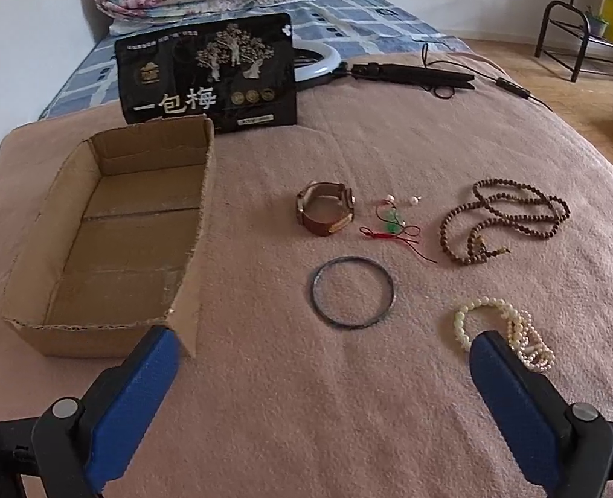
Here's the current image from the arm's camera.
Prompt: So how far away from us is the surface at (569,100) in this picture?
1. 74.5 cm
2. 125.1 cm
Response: 2. 125.1 cm

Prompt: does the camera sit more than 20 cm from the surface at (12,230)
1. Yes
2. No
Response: 1. Yes

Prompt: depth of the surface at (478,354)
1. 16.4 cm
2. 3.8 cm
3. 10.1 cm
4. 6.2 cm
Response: 3. 10.1 cm

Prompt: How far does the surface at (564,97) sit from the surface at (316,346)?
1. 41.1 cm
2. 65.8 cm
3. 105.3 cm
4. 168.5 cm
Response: 4. 168.5 cm

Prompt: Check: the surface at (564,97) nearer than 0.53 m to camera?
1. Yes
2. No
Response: 2. No

